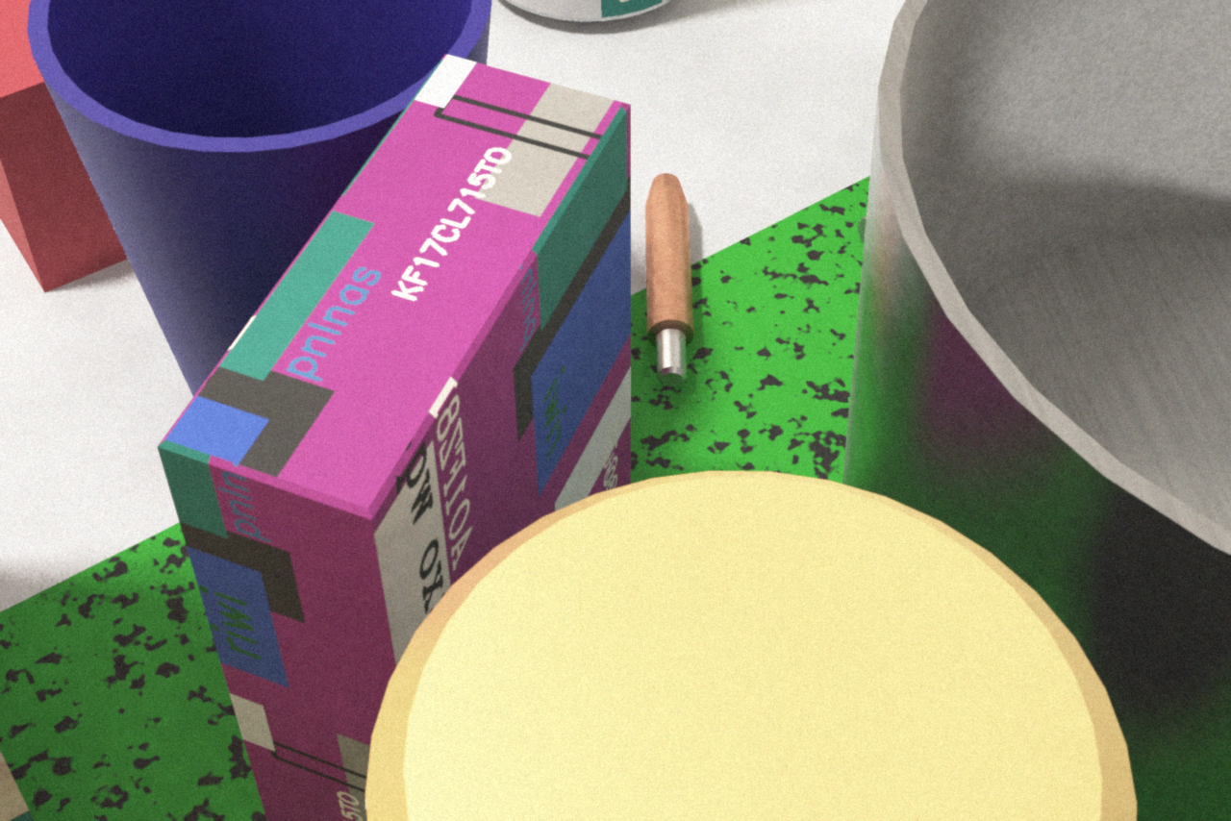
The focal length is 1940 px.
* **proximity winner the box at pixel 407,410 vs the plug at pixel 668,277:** the box
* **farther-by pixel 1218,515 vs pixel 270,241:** 1.7 in
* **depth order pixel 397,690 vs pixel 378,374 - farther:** pixel 378,374
